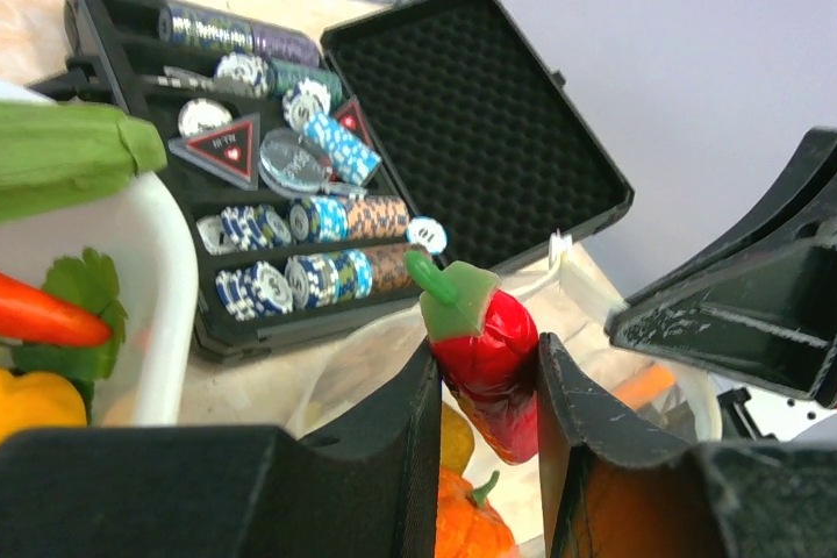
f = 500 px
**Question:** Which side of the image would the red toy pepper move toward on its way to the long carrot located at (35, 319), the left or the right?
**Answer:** Left.

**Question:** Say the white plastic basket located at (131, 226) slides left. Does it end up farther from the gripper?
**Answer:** Yes.

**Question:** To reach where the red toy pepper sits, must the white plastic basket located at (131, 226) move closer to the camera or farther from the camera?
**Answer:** Closer.

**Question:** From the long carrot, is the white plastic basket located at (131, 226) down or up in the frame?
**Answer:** Up.

